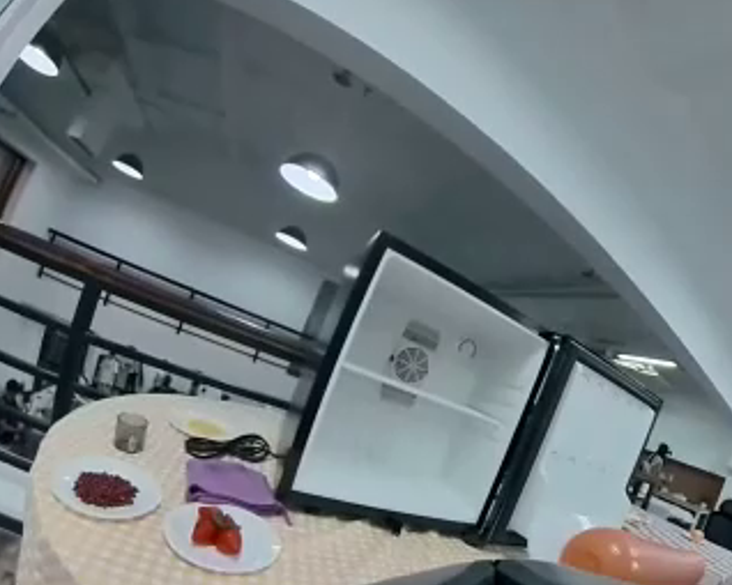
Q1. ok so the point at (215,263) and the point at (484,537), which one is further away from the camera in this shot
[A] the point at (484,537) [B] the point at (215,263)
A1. B

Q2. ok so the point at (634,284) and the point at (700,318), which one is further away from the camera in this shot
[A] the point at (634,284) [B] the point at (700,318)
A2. B

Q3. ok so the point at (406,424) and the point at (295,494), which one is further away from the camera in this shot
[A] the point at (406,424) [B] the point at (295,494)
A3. A

